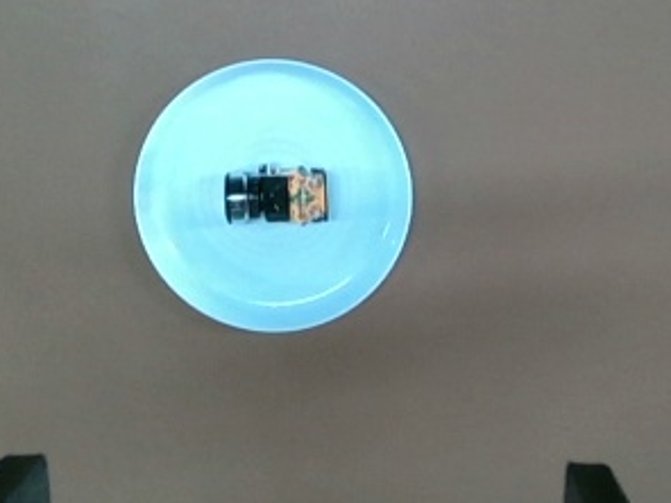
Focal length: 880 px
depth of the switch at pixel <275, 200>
About 59.1 cm.
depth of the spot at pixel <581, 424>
About 64.6 cm.
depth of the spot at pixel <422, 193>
About 60.5 cm.
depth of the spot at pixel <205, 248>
About 60.7 cm.
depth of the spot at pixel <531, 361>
About 63.4 cm.
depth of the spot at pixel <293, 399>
About 64.0 cm.
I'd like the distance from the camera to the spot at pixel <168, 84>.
About 58.6 cm.
